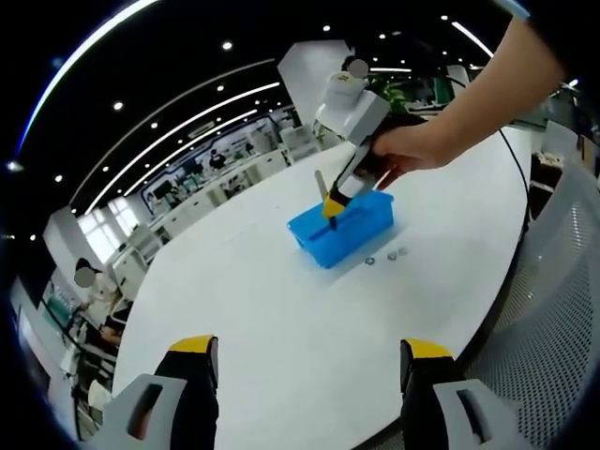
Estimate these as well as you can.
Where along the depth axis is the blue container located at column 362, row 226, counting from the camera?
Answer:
Approximately 0.305 metres.
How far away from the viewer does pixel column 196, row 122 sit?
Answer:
It's 3.756 metres away.
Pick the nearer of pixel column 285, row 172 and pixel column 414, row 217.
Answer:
Pixel column 414, row 217, I think.
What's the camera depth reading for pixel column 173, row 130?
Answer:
Maybe 3.096 metres.
